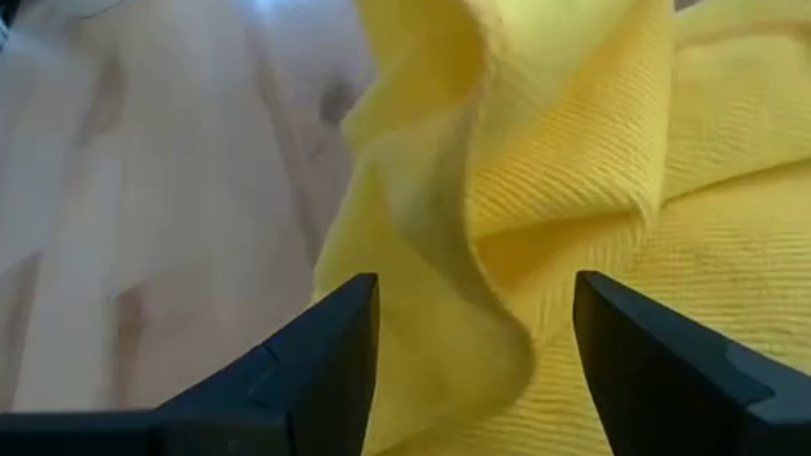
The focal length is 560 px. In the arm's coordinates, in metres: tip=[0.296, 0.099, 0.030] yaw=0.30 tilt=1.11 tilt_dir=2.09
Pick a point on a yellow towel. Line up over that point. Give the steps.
Yellow towel: pixel (707, 150)
Going straight down, the gripper lands at: (521, 355)
Gap right in the picture: about 0.056 m
Gap up in the picture: about 0.053 m
Picture right, in the arm's axes = (cos(yaw), sin(yaw)) = (cos(0.30), sin(0.30)) = (0.955, 0.296)
Picture up, in the arm's axes = (-sin(yaw), cos(yaw)) = (-0.296, 0.955)
Move = gap right * picture right + gap up * picture up = 0.056 * (0.955, 0.296) + 0.053 * (-0.296, 0.955) = (0.038, 0.067) m
Goal = tip + move = (0.296, 0.099) + (0.038, 0.067) = (0.334, 0.166) m
Length of the move = sqrt(0.038^2 + 0.067^2) = 0.077 m
Lined up before the move (within 0.02 m)? 0.077 >= 0.02, so no
